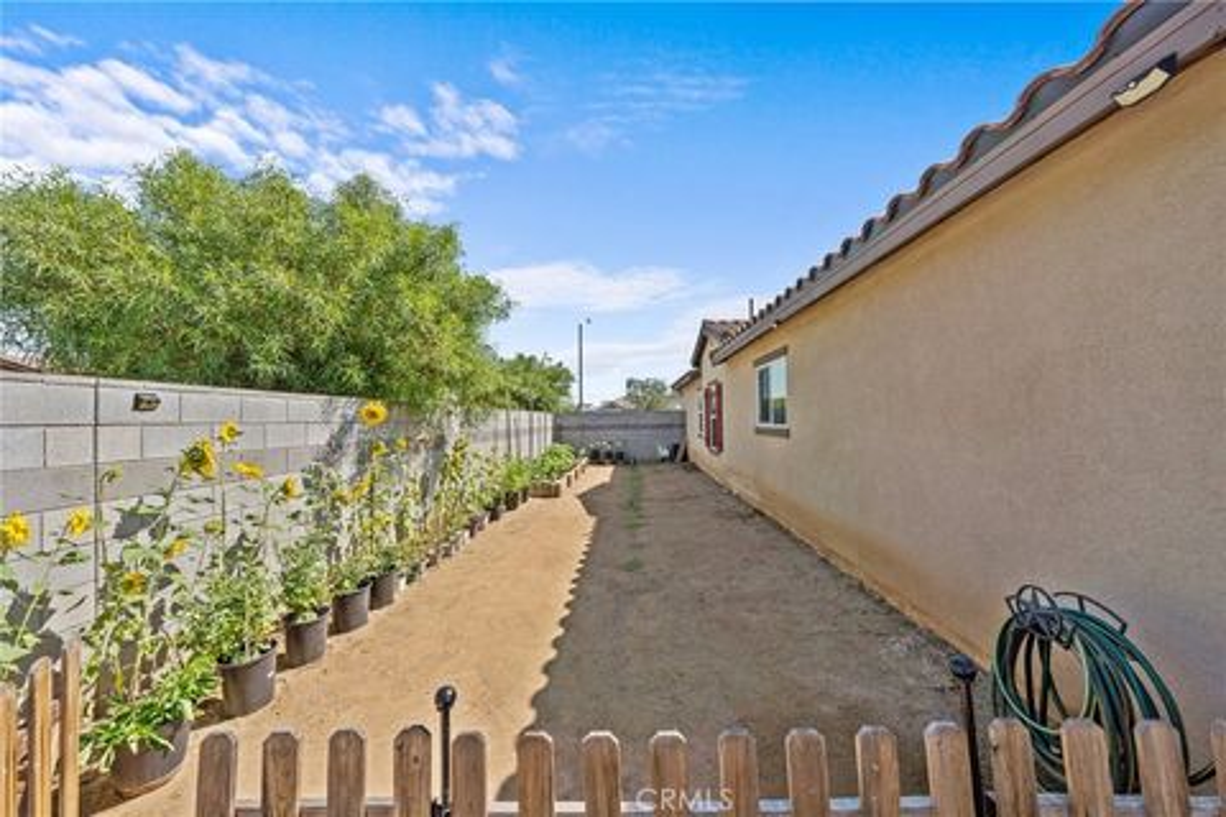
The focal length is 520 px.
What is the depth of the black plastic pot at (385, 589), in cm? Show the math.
Opposite edges: (385, 571), (385, 607)
True size ~ 29.8 cm
Apparent size = 607 - 571 = 36 px
Depth = focal length * true size / apparent size = 520 * 29.8 / 36 = 430.4 cm
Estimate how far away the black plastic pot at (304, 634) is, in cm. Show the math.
Opposite edges: (304, 613), (303, 665)
True size ~ 32.5 cm
Apparent size = sqrt((304 - 303)**2 + (665 - 613)**2) = 52 px
Depth = focal length * true size / apparent size = 520 * 32.5 / 52 = 325.0 cm
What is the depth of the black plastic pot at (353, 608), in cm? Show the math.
Opposite edges: (367, 583), (335, 632)
True size ~ 42.3 cm
Apparent size = sqrt((367 - 335)**2 + (632 - 583)**2) = 59 px
Depth = focal length * true size / apparent size = 520 * 42.3 / 59 = 372.8 cm
